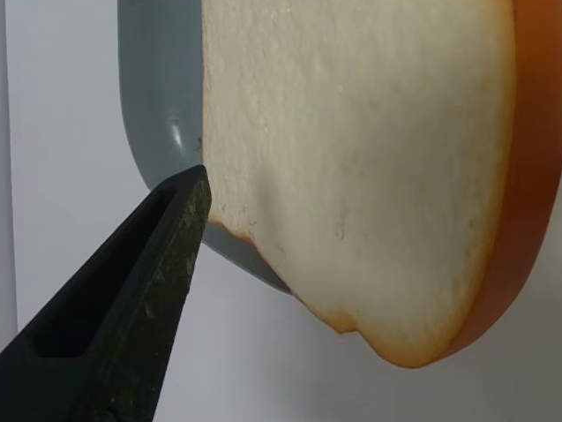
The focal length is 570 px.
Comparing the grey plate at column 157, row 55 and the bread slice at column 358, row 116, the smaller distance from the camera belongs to the bread slice.
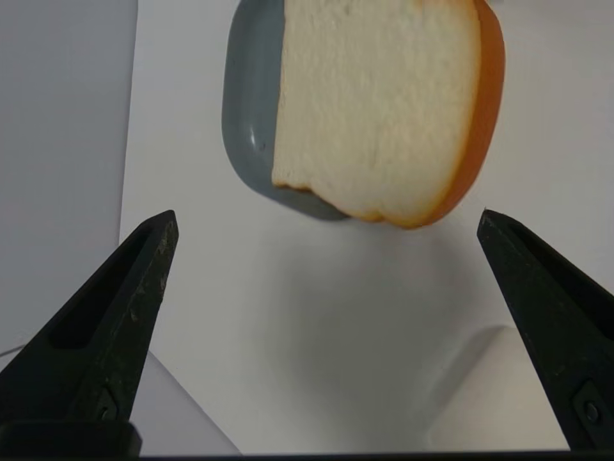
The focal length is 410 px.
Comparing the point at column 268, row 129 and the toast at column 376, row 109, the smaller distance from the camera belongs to the toast at column 376, row 109.
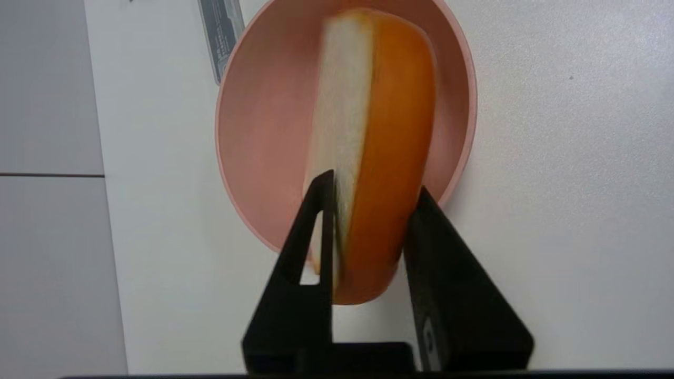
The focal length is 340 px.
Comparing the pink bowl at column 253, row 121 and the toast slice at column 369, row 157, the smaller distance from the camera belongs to the toast slice.
